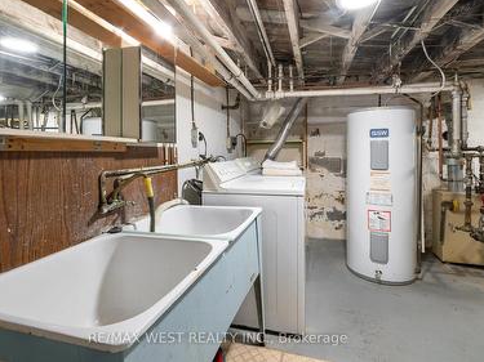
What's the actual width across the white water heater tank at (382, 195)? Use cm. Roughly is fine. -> Roughly 57 cm.
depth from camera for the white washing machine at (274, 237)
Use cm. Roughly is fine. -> Its depth is about 208 cm.
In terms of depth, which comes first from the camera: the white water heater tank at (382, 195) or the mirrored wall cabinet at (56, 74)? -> It's the mirrored wall cabinet.
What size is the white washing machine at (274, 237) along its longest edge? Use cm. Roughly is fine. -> That's around 112 cm.
